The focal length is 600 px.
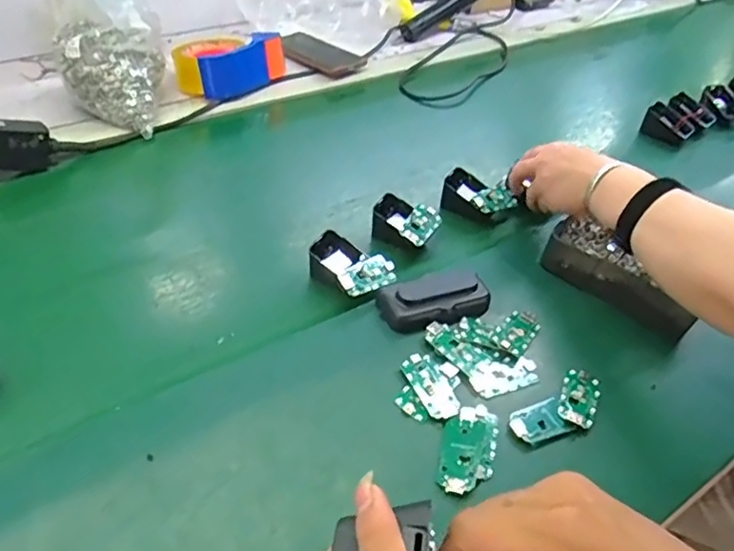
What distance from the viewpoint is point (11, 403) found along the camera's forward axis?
488 mm

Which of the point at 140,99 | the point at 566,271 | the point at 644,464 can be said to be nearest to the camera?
the point at 644,464

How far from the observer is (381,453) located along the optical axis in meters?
0.47

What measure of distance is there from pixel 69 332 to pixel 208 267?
0.14 meters

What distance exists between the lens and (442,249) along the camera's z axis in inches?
26.68

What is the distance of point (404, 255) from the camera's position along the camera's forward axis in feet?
2.12

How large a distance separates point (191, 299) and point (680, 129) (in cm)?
75.4

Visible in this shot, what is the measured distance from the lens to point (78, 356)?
0.51 metres

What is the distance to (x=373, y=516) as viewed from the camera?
0.764ft

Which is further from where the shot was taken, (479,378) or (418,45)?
(418,45)

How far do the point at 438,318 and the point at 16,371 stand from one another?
36.7 centimetres

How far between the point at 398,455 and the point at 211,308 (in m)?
0.22

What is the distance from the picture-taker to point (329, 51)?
1.03m

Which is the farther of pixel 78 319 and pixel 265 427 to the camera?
pixel 78 319

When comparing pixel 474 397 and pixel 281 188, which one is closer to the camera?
pixel 474 397

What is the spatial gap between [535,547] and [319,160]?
830mm

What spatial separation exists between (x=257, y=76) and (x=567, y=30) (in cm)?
66.3

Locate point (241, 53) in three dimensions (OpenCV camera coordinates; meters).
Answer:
(-0.179, -0.316, 0.857)

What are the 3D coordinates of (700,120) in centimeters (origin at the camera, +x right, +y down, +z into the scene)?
(50.6, -23.5, 91.2)

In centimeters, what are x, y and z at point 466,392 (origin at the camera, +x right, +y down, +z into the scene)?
(8.6, 10.0, 51.6)

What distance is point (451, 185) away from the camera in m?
0.70

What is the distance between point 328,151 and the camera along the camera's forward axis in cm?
98.4

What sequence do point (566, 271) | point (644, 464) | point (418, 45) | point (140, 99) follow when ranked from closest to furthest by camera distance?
point (644, 464)
point (566, 271)
point (140, 99)
point (418, 45)
